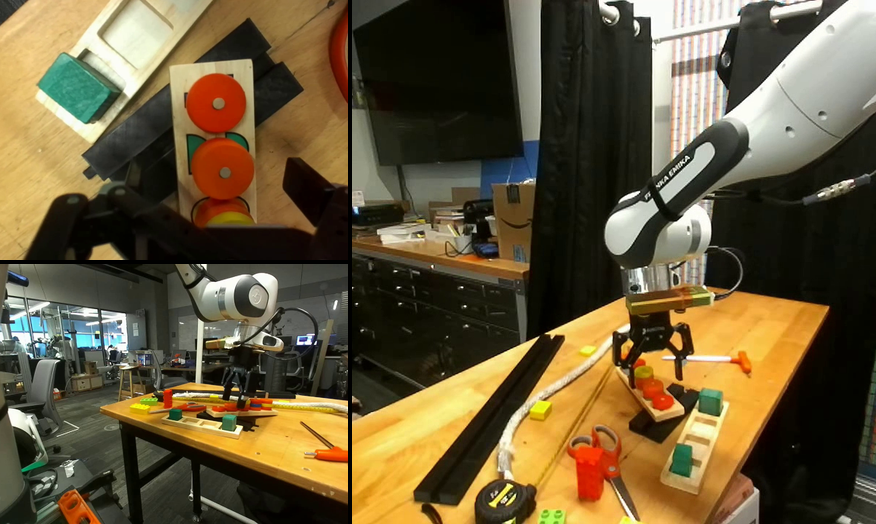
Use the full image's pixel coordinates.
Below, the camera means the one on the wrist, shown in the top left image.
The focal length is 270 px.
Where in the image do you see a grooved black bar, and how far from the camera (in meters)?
(146, 124), 0.189 meters

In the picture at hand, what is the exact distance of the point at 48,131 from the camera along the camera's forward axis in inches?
8.00

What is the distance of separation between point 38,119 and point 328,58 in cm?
22.4

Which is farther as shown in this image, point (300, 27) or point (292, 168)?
point (300, 27)

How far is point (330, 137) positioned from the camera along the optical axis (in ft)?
0.683

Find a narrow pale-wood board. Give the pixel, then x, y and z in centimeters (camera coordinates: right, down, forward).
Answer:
(187, 74), at (0.8, -3.6, 17.1)

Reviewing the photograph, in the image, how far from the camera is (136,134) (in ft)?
0.623

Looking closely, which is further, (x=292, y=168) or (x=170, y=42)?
(x=170, y=42)

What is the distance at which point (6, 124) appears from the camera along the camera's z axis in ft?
0.662

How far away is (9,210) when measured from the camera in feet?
0.684

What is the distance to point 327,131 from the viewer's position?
8.18 inches

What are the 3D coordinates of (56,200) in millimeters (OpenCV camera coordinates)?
(-48, 29, 107)

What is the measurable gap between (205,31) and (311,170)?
121 millimetres

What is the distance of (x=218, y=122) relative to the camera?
0.165 metres

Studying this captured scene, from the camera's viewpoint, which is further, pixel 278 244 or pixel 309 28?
pixel 309 28

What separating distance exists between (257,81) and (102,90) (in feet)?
0.349

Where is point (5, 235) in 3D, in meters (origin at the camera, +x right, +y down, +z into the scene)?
(-0.136, 0.086, 0.210)

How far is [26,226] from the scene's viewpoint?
0.210 m

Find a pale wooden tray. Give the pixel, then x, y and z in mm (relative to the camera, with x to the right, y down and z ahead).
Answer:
(150, 66), at (-17, -46, 189)

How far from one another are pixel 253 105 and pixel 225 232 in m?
0.104
